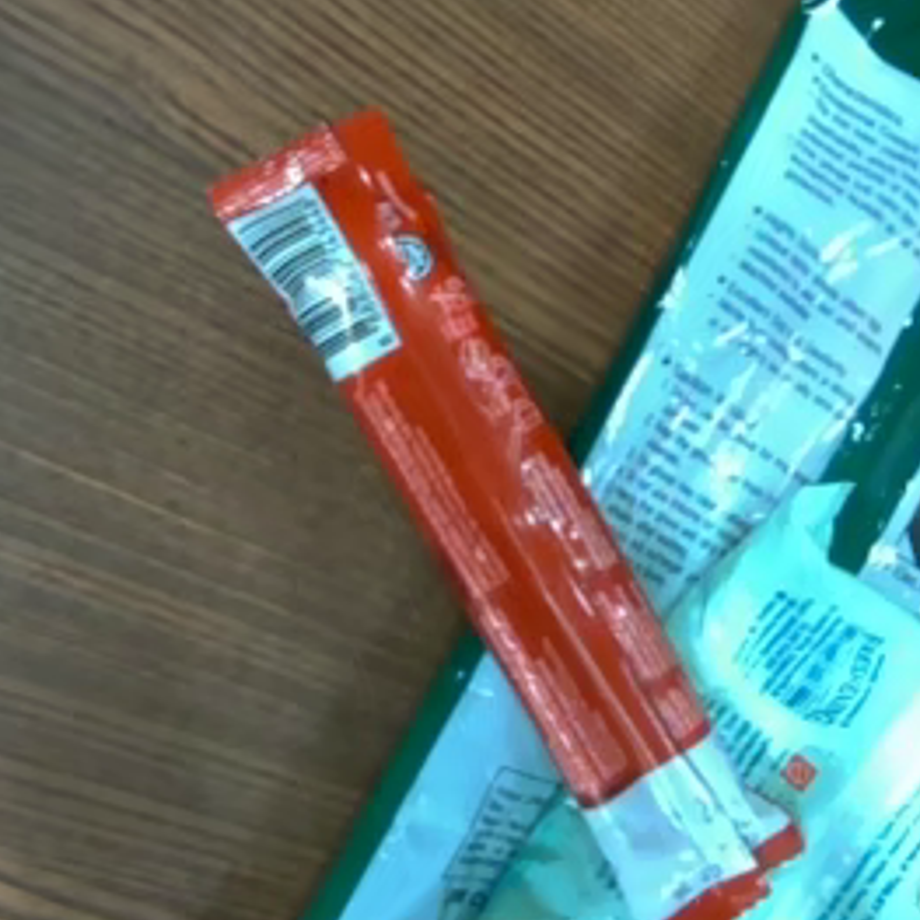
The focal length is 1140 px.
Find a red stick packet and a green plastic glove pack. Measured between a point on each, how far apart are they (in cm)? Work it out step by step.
Red stick packet: at (330, 218), depth ≈ 19.2 cm
Green plastic glove pack: at (897, 386), depth ≈ 23.0 cm
Gap across the image ≈ 11.2 cm
Depth gap = 23.0 - 19.2 = 3.8 cm
Distance = √(gap across the image² + depth gap²) = √(11.2² + 3.8²) = 11.8 cm
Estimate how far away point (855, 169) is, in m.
0.224
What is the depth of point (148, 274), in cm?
18.8
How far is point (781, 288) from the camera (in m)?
0.220
